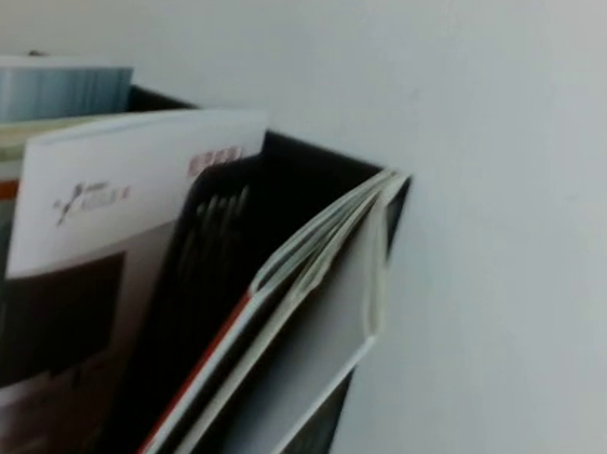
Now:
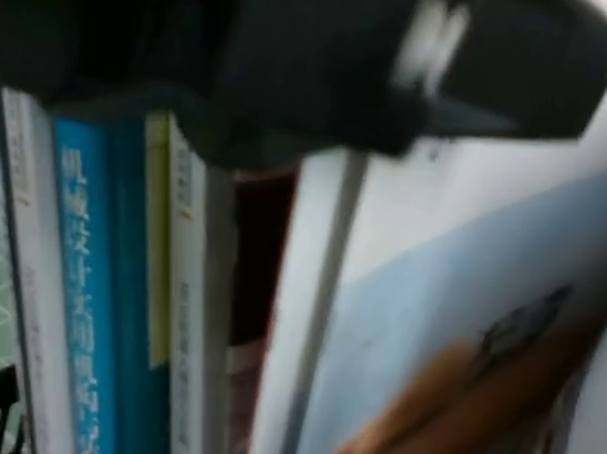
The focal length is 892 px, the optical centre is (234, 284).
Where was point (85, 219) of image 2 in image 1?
out of view
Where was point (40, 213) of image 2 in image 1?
out of view
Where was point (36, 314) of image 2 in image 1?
out of view
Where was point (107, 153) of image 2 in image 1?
out of view
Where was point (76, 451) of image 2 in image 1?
out of view
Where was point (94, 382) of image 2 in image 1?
out of view
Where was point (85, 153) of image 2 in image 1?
out of view
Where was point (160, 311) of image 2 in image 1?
out of view
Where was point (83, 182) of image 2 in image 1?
out of view
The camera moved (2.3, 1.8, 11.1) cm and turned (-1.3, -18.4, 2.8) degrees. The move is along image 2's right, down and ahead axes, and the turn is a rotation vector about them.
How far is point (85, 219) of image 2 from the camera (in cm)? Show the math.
In image 1: out of view, so can't triangulate
Estimated depth ≈ 26.5 cm
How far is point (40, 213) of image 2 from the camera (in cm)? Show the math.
In image 1: out of view, so can't triangulate
Estimated depth ≈ 27.1 cm
